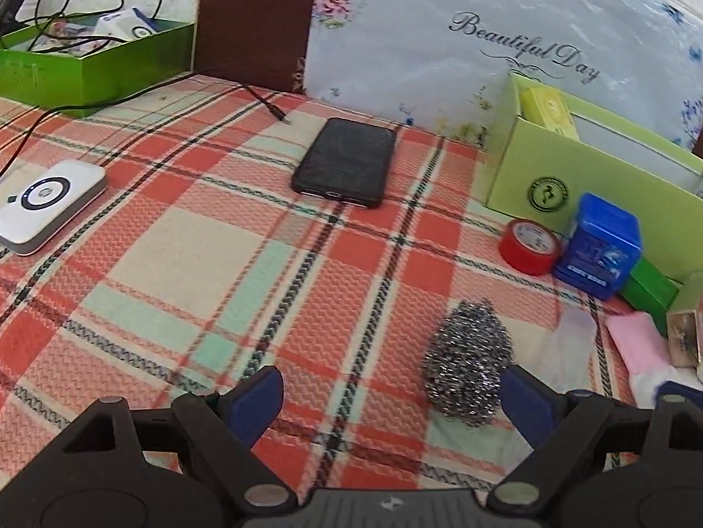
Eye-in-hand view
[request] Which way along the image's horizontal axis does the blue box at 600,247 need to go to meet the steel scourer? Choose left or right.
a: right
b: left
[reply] b
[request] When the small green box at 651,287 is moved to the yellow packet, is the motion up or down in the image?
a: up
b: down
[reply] a
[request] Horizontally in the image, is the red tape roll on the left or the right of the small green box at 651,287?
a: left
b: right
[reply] a
